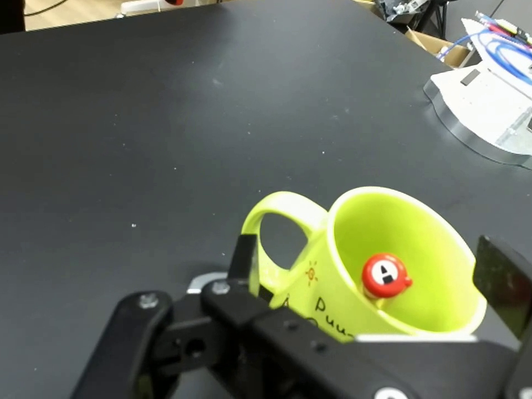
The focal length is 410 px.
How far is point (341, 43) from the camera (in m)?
0.571
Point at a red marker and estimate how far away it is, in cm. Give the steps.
Position in the image: (386, 279)
Endpoints: (373, 256), (393, 296)
Span in the image = sqrt((393 - 373)^2 + (296 - 256)^2) = 45 px
Physical span: about 1.7 cm
Distance = focal length * physical span / span in the image = 410 * 1.7 / 45 = 15.5 cm
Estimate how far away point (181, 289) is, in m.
0.244
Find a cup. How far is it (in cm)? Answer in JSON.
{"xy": [378, 222], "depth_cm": 23.0}
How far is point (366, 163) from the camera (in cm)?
40.3
